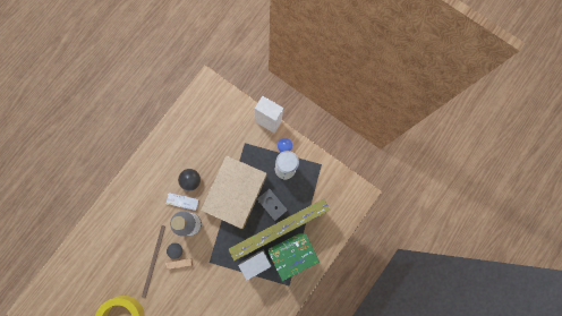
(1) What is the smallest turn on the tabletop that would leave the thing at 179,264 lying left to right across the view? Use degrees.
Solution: 9°
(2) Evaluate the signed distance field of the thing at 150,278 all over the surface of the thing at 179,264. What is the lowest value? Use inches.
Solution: 1.1in
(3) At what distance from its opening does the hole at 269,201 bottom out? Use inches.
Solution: 0.4in
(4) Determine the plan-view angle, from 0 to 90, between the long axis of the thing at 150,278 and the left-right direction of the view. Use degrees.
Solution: 77°
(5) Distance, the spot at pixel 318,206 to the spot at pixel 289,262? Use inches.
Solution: 6.1in
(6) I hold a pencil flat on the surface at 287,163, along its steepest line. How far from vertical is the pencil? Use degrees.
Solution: 89°
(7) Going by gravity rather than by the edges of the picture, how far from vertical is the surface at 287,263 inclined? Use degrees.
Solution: 90°
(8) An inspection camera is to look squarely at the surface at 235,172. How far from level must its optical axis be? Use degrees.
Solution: 90°
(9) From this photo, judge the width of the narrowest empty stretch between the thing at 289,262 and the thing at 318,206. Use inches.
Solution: 0.7in
